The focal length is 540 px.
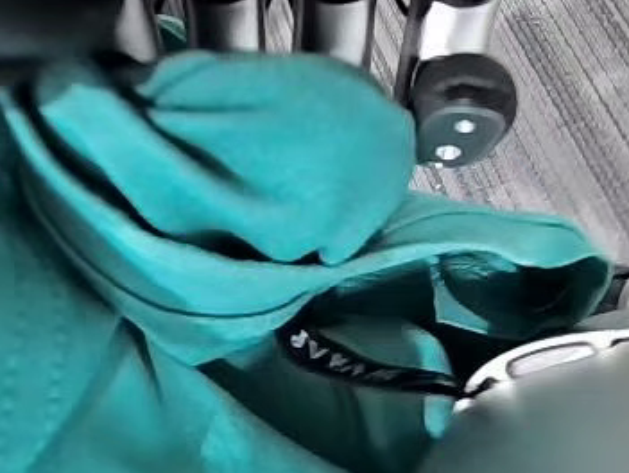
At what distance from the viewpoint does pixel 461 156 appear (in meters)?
0.137

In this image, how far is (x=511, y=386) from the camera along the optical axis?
12.9cm

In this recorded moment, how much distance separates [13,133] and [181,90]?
37 millimetres

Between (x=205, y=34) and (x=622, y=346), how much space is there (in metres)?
0.121

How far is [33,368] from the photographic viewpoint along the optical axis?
4.83 inches

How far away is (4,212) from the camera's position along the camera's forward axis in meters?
0.117

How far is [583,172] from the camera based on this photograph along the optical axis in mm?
816

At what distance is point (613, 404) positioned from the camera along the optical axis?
0.380 feet

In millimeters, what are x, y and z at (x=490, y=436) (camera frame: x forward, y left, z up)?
(119, -38, -44)

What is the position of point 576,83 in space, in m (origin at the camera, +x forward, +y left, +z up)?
(0.853, -0.397, 0.233)

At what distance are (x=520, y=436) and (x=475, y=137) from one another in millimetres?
67

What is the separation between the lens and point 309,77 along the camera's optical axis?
0.116 metres

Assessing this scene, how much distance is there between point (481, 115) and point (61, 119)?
0.298 ft

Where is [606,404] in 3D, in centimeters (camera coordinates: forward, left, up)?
(11.6, -6.1, -3.5)

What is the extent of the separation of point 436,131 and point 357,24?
0.031 m

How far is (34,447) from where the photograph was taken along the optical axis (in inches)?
4.94

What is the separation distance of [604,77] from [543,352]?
33.59 inches

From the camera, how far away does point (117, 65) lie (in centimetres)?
11.7
